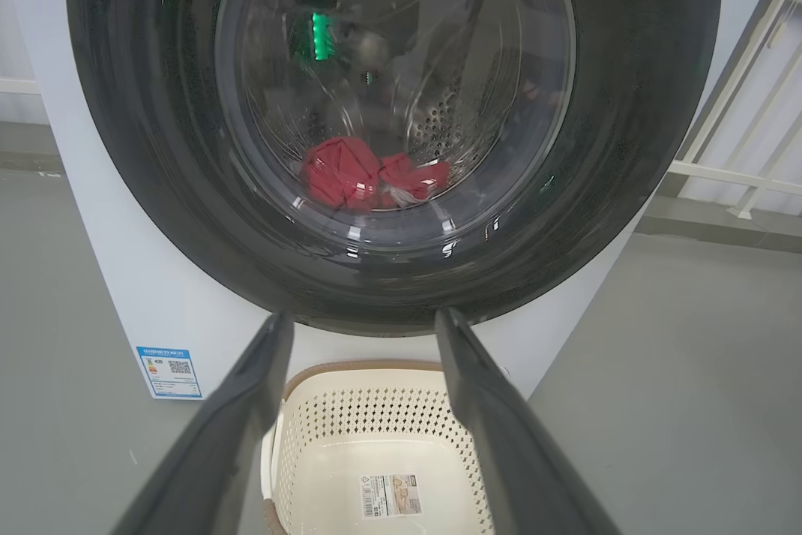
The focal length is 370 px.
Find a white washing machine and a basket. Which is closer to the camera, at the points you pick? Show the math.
White washing machine: at (358, 160), depth ≈ 43.4 cm
Basket: at (368, 455), depth ≈ 50.7 cm
Depths: 43.4 < 50.7
Closer to the camera: white washing machine
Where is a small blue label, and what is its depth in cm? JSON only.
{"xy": [169, 365], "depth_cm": 49.9}
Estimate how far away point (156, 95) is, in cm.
28.7
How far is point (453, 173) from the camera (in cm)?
42.7
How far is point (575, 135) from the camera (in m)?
0.307
